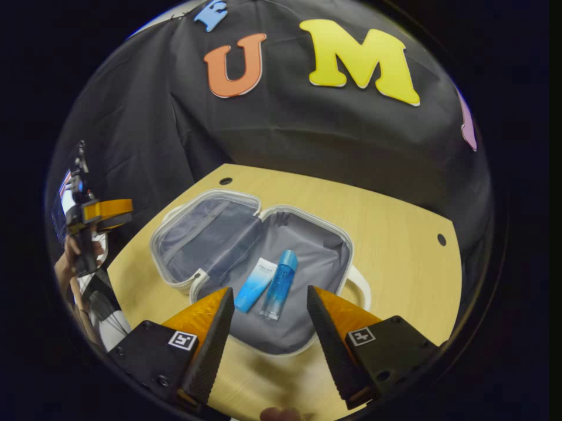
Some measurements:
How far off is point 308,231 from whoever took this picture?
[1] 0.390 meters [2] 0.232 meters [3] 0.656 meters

1

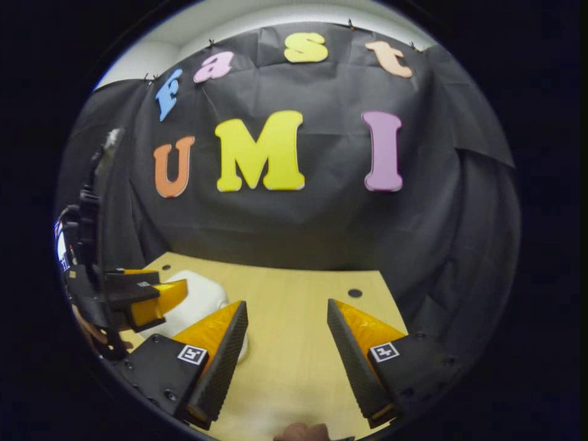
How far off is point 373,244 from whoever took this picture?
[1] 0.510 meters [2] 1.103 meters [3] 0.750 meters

3

